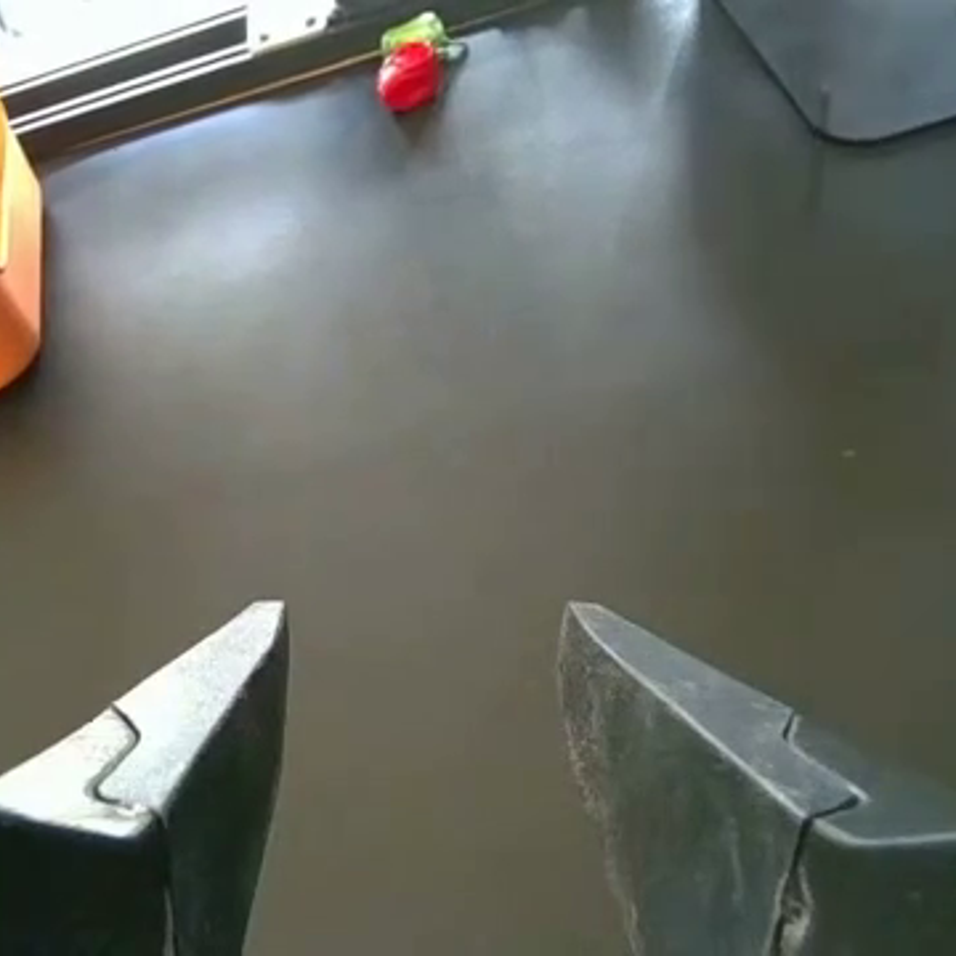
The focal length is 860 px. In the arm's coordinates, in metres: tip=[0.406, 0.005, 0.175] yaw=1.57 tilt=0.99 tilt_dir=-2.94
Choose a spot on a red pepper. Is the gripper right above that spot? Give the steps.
Red pepper: pixel (410, 75)
Spot straight below the gripper: (575, 893)
Offset right in the image ≈ -0.026 m
Offset up in the image ≈ 0.403 m
Image right, in the arm's axes = (cos(yaw), sin(yaw)) = (cos(1.57), sin(1.57)) = (0.001, 1.000)
Image up, in the arm's axes = (-sin(yaw), cos(yaw)) = (-1.000, 0.001)
Move = offset right × image right + offset up × image up = -0.026 × (0.001, 1.000) + 0.403 × (-1.000, 0.001) = (-0.403, -0.026) m
New position = tip + move = (0.406, 0.005) + (-0.403, -0.026) = (0.003, -0.021) m
Length of the move = √((-0.403)² + (-0.026)²) = 0.404 m
Lined up (within 0.02 m)? 0.404 ≥ 0.02, so no
